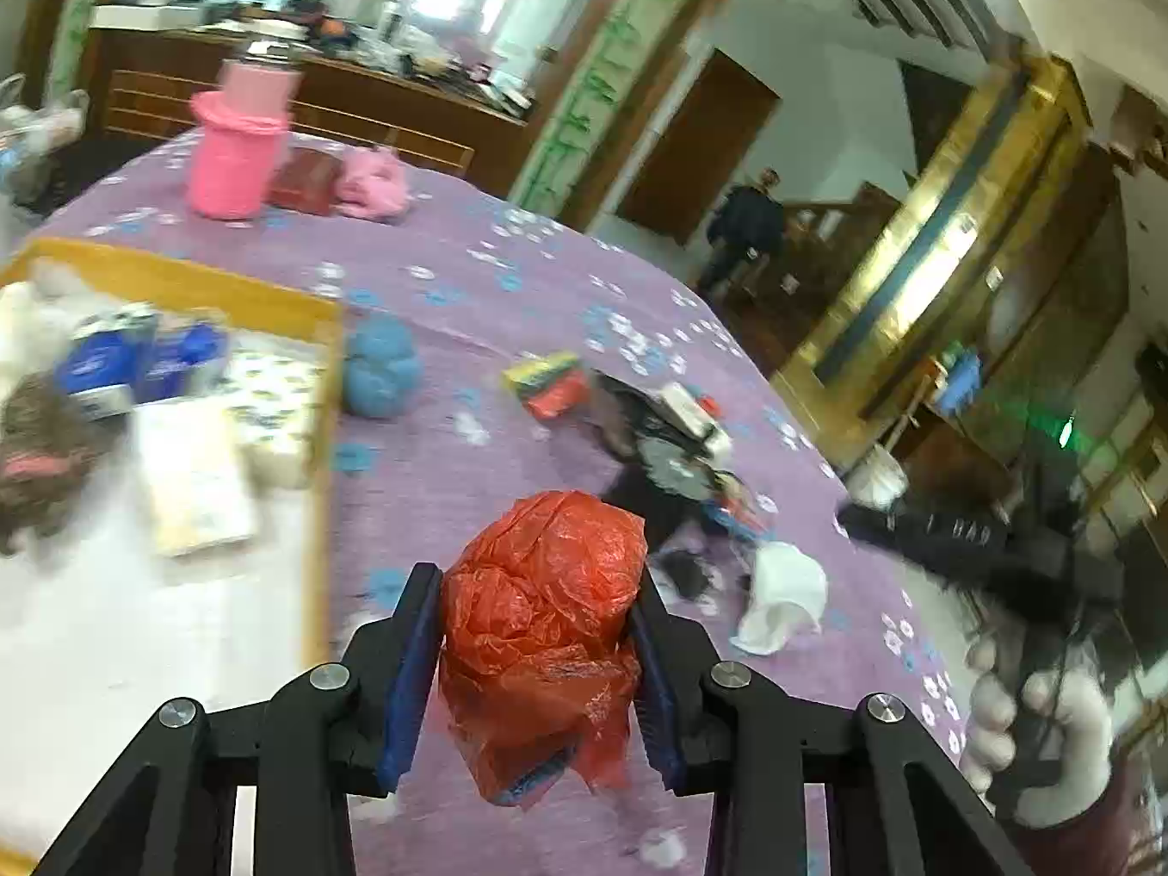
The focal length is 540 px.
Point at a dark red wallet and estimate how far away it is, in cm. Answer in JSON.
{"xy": [303, 179], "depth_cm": 48.7}
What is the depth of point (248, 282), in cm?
28.9
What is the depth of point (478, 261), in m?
0.552
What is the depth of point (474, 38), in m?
1.105
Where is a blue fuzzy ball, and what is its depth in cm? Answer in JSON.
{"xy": [380, 369], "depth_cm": 30.4}
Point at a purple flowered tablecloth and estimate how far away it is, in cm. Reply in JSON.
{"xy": [488, 868], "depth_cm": 15.8}
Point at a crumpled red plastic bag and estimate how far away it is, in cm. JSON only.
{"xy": [544, 618], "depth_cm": 10.1}
